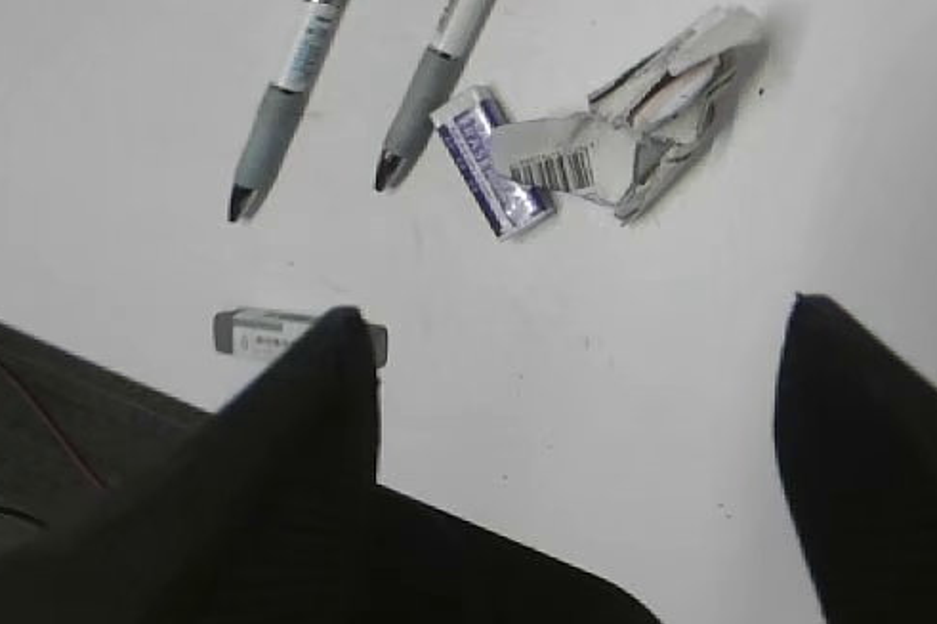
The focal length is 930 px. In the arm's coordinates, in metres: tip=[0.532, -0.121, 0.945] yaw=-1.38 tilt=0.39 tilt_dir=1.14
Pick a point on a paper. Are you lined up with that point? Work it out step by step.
Paper: at (668, 109)
Where the gripper would land: (751, 152)
Offset right in the image ≈ -0.024 m
Offset up in the image ≈ 0.014 m
Image right, in the arm's axes = (cos(yaw), sin(yaw)) = (cos(-1.38), sin(-1.38)) = (0.190, -0.982)
Image up, in the arm's axes = (-sin(yaw), cos(yaw)) = (0.982, 0.190)
Move = offset right · image right + offset up · image up = -0.024 · (0.190, -0.982) + 0.014 · (0.982, 0.190) = (0.009, 0.026) m
Target = tip + move = (0.532, -0.121) + (0.009, 0.026) = (0.541, -0.095) m
Distance to move = √(0.009² + 0.026²) = 0.028 m
Lined up (within 0.02 m)? 0.028 ≥ 0.02, so no
